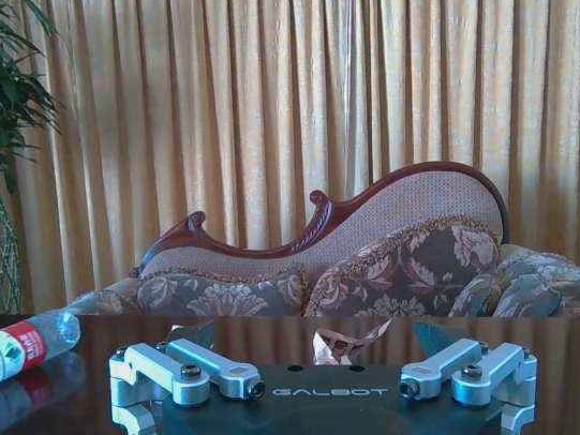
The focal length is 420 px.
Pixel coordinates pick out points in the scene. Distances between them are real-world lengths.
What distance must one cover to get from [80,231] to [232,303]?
4.735ft

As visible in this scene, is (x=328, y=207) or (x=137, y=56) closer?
(x=328, y=207)

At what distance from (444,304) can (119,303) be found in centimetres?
124.3

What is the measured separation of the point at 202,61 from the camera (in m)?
2.409

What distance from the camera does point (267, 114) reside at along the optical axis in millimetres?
2385

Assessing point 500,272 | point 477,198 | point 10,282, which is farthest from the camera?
point 10,282

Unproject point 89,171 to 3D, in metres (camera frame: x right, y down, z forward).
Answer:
(-1.204, -0.273, 2.538)

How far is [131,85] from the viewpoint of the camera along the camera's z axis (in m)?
2.469

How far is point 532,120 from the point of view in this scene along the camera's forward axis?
2.241 m

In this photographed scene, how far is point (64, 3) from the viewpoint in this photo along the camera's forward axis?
8.044 ft

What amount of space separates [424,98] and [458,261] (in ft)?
3.764

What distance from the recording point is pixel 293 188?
241.4 centimetres

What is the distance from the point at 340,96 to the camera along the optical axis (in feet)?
7.630

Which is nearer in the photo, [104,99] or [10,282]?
[10,282]

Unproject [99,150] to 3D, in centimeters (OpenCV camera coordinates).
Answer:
(-114.2, -40.1, 253.4)

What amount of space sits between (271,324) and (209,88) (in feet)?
6.581

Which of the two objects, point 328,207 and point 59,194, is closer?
point 328,207

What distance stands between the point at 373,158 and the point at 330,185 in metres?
0.285

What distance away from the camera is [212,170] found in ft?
8.097

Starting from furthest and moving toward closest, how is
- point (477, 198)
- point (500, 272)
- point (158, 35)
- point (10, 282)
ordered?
point (158, 35), point (10, 282), point (477, 198), point (500, 272)

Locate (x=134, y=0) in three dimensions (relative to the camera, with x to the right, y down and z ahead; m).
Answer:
(-0.878, -1.228, 2.410)

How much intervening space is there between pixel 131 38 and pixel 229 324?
7.440ft

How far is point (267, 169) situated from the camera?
2.416m
